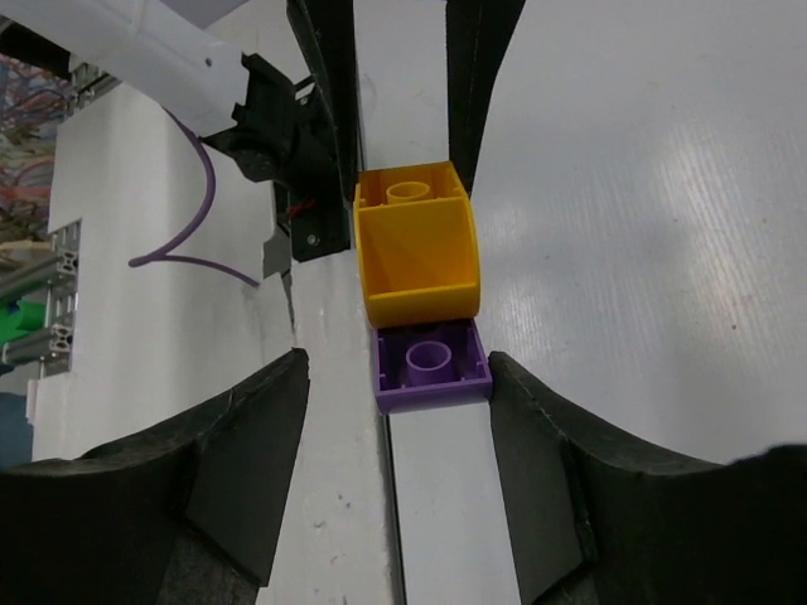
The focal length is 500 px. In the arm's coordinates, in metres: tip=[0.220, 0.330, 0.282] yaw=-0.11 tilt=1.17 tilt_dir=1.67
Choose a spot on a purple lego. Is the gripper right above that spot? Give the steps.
Purple lego: pixel (430, 366)
Going straight down, the gripper lands at: (395, 361)
Offset right in the image ≈ 0.011 m
Offset up in the image ≈ -0.002 m
Image right, in the arm's axes = (cos(yaw), sin(yaw)) = (cos(-0.11), sin(-0.11)) = (0.994, -0.110)
Image up, in the arm's axes = (-sin(yaw), cos(yaw)) = (0.110, 0.994)
Move = offset right × image right + offset up × image up = 0.011 × (0.994, -0.110) + (-0.002) × (0.110, 0.994) = (0.011, -0.003) m
New position = tip + move = (0.220, 0.330) + (0.011, -0.003) = (0.231, 0.327) m
Length of the move = √(0.011² + (-0.003)²) = 0.011 m
Lined up (within 0.02 m)? 0.011 < 0.02, so yes
